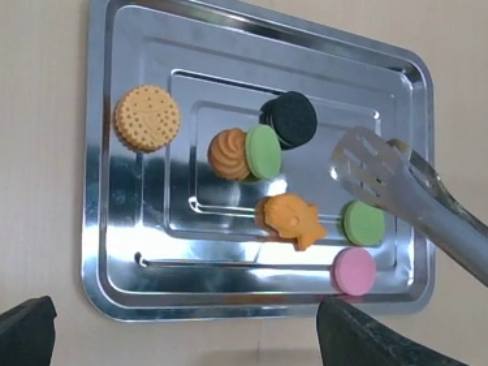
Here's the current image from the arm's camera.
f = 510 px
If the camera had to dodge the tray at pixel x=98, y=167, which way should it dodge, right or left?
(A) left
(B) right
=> B
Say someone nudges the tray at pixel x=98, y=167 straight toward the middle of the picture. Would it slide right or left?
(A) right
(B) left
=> A
